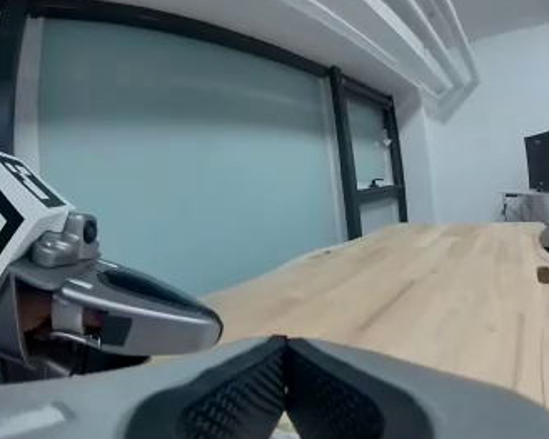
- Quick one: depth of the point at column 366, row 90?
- 1871 millimetres.
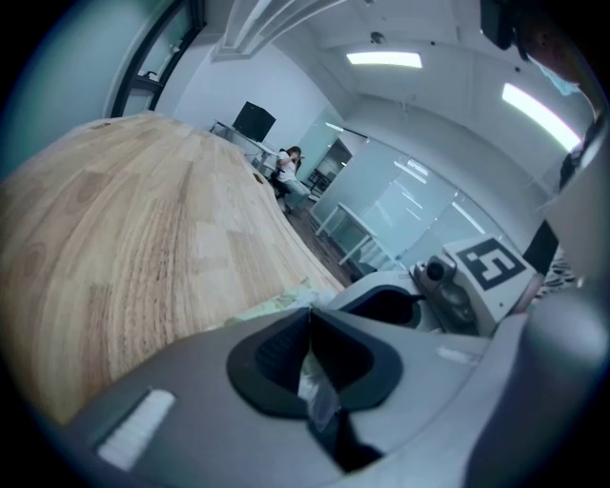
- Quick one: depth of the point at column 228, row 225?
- 263 millimetres.
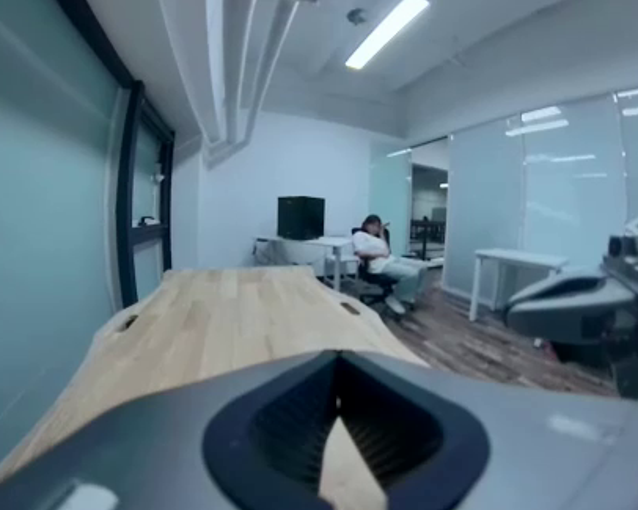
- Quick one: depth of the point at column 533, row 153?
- 1998 millimetres.
